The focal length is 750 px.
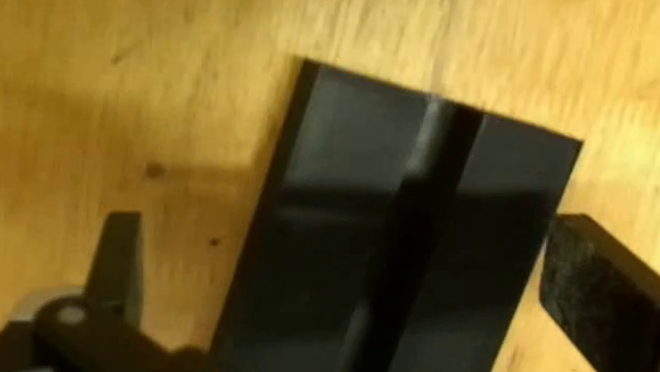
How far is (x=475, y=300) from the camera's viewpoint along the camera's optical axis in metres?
0.182

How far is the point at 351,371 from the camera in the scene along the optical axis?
0.611 feet

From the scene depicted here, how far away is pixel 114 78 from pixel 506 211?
9.2 centimetres

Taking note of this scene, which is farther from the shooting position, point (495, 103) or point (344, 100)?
point (495, 103)

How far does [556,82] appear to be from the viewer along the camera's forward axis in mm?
189

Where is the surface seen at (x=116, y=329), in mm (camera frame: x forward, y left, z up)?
(107, 31, -21)

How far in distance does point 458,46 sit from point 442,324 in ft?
0.209

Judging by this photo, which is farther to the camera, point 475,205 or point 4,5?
point 475,205

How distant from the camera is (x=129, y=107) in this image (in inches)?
6.33

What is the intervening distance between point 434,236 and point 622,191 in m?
0.057

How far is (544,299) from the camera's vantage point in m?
0.174

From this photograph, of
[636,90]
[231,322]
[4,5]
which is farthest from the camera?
[636,90]

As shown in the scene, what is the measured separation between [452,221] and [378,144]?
0.083 feet

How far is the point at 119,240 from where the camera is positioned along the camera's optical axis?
0.135 meters

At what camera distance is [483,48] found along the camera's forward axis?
181mm

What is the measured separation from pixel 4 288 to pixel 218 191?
54 millimetres

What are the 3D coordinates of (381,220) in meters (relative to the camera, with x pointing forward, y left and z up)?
(0.170, -0.011, -0.007)

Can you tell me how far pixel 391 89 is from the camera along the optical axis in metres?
0.162

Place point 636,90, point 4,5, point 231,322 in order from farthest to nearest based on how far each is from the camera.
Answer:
point 636,90, point 231,322, point 4,5

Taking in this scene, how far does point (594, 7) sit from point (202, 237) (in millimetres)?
106

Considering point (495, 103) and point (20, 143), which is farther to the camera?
point (495, 103)

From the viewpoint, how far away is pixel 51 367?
4.25 inches

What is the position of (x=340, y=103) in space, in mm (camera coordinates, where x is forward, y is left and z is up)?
(159, -2, 17)
